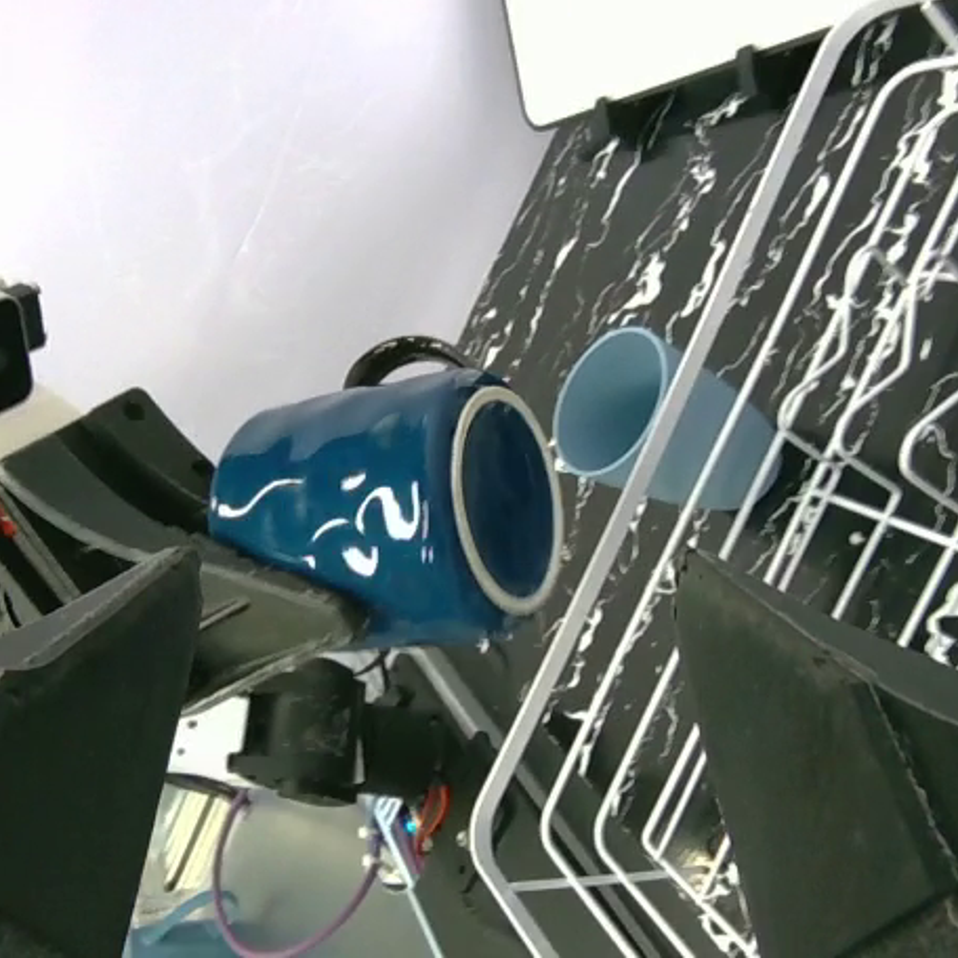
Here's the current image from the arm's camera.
Is the rack at (940, 423) less than 50 centimeters from the gripper's fingertips? -> Yep
my fingertips and the light blue cup at (612, 396): how far apart? Answer in a sentence. -> The straight-line distance between the gripper tips and the light blue cup at (612, 396) is 31.5 centimeters.
